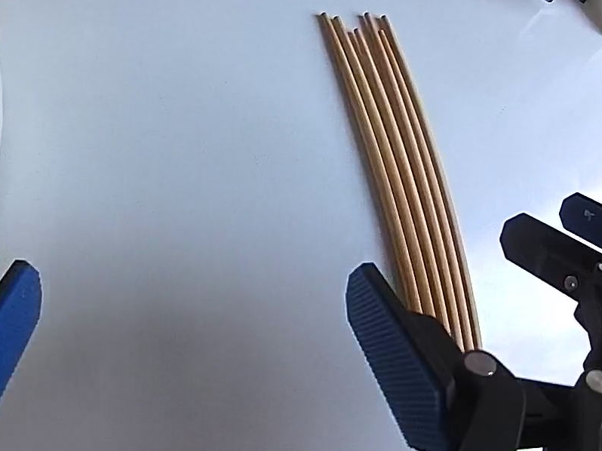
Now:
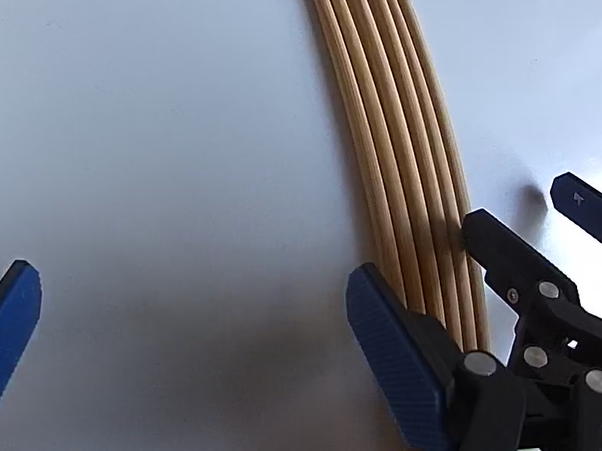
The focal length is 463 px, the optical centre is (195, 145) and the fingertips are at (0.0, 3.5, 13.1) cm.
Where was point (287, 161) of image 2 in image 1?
[320, 210]
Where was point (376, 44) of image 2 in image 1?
[388, 112]
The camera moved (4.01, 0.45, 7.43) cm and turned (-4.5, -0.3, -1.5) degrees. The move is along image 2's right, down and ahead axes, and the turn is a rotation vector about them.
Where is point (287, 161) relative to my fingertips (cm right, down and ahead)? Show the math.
Match in image 1: (320, 210)
Lens distortion: too large to triangulate
Depth by eye: about 15.9 cm
Right of the camera = (x - centre x) * depth / focal length = (287 - 195) * 15.9 / 463 = 3.2 cm
Down from the camera = (y - centre y) * depth / focal length = (161 - 145) * 15.9 / 463 = 0.5 cm
From the fingertips = (right, down, depth) - fingertips = (3.2, 0.5, 15.9) - (0.0, 3.5, 13.1) = (3.2, -3.0, 2.8) cm
Between the fingers? no
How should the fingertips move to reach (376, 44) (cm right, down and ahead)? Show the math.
Match in image 1: (388, 112)
Lens distortion: too large to triangulate
Depth by eye: about 17.4 cm
Right of the camera: about 7.3 cm
Down from the camera: about -4.1 cm
From the fingertips = (right, down, depth) - fingertips = (7.3, -4.1, 17.4) - (0.0, 3.5, 13.1) = (7.3, -7.6, 4.3) cm
Between the fingers? no
